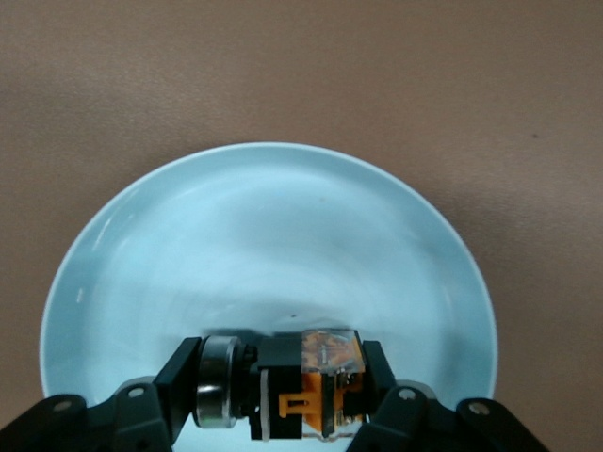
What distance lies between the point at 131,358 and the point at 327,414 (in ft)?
0.30

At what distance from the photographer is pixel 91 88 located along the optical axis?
0.15 m

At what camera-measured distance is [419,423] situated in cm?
9.9

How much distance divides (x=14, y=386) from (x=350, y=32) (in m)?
0.22

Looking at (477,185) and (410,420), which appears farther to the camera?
(477,185)

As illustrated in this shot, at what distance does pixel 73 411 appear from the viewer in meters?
0.10

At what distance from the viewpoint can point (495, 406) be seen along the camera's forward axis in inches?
4.07

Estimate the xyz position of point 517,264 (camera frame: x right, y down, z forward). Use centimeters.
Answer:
(9.8, 1.6, 16.7)

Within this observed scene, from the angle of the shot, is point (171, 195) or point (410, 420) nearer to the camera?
point (410, 420)

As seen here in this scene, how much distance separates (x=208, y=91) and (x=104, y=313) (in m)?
0.10

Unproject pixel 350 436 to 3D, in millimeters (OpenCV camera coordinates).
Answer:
(17, 78, 136)

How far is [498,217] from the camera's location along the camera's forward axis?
0.533 feet

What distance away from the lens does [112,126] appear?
0.489 ft

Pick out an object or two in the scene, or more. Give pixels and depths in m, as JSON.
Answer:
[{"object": "orange switch", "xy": [316, 382], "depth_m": 0.129}, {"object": "pale blue plate", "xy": [264, 235], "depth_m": 0.154}]

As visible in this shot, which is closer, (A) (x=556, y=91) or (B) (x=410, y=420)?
(B) (x=410, y=420)

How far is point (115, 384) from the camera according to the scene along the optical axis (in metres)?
0.16

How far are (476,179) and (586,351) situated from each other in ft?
0.34

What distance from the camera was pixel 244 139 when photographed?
15.2 cm
